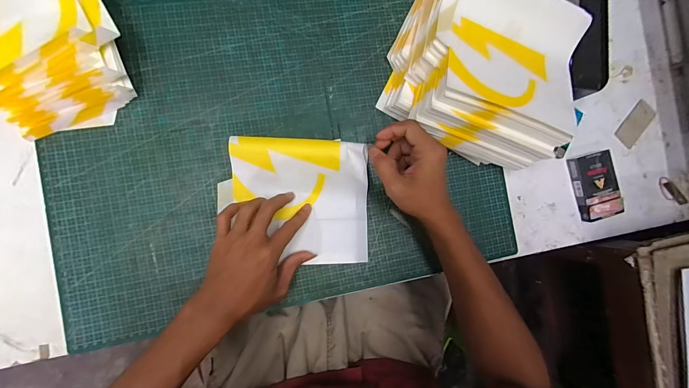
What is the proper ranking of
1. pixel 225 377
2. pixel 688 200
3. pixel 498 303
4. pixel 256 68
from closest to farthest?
pixel 498 303
pixel 256 68
pixel 225 377
pixel 688 200

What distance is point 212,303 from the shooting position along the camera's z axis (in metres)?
0.331

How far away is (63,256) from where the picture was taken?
0.366 metres

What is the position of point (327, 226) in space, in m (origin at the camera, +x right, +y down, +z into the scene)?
(-0.022, 0.044, 0.411)

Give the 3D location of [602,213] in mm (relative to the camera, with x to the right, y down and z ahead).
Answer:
(389, 29, 467)

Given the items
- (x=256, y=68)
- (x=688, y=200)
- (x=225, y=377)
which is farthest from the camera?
(x=688, y=200)

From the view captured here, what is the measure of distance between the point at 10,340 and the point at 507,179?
2.191 feet

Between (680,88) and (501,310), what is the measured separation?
53.6cm

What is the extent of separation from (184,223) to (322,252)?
17.7 centimetres

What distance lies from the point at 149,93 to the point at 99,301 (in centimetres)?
25.8

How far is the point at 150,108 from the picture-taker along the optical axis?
1.256 feet

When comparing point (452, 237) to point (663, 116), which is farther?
point (663, 116)

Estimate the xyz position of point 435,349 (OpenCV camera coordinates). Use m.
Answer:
(0.155, 0.265, 0.526)

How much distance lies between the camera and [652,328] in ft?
1.285

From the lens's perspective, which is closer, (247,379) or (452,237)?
(452,237)

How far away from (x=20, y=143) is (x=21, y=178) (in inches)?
1.64

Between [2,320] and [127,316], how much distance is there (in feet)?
0.442

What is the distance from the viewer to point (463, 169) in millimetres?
447

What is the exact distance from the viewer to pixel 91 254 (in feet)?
1.213

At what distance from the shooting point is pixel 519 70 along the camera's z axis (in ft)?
1.221

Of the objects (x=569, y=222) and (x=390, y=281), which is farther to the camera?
(x=569, y=222)

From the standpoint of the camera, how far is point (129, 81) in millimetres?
363

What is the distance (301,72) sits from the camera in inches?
16.33
